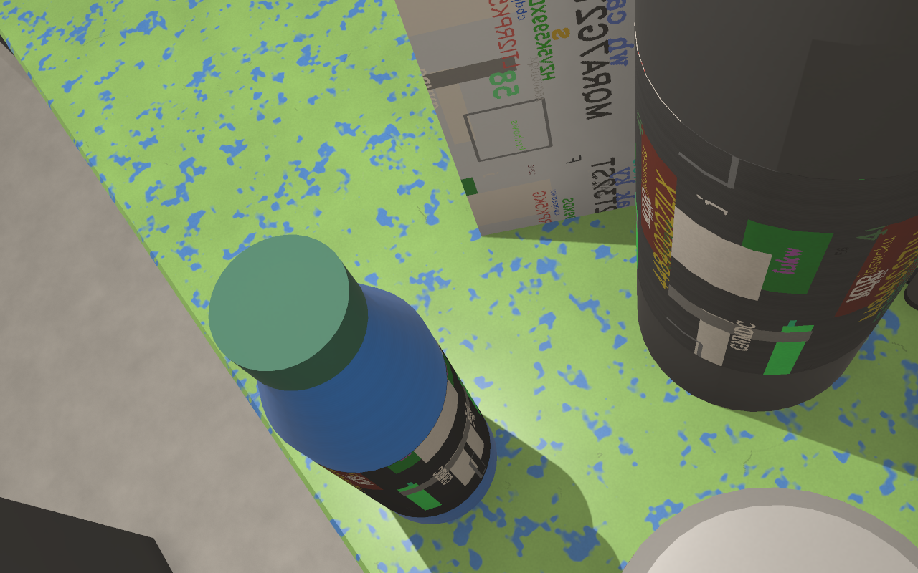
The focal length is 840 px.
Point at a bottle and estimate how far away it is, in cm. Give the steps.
Location: (353, 379)
Opposite edges: (303, 454), (409, 305)
Size in the image = sqrt((409 - 303)**2 + (454 - 305)**2) = 183 px
Real size ~ 4.3 cm
Depth = focal length * real size / size in the image = 840 * 4.3 / 183 = 19.7 cm
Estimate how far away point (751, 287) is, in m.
0.20
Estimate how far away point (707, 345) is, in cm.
24.1
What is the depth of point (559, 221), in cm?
32.6
